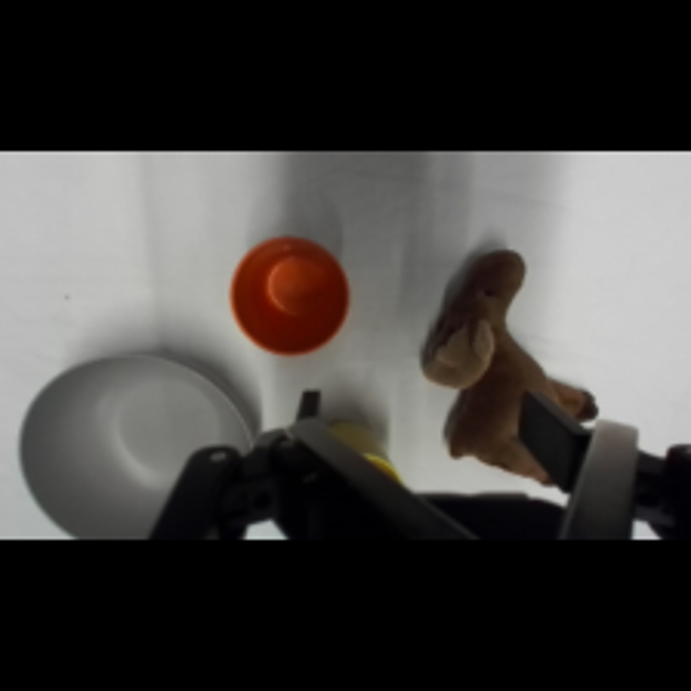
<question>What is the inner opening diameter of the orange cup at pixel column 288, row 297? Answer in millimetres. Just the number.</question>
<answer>74</answer>
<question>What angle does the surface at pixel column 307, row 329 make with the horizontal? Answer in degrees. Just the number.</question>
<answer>78</answer>
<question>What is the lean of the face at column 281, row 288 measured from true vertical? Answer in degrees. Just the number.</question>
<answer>89</answer>
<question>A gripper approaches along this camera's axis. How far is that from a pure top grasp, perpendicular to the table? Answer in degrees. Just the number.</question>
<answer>14</answer>
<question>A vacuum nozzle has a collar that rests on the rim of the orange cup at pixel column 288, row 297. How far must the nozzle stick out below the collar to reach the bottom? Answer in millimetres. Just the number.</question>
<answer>69</answer>
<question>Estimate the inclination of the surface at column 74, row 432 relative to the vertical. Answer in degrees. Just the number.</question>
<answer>28</answer>
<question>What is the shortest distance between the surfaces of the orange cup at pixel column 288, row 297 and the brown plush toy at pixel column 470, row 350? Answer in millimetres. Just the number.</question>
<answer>85</answer>
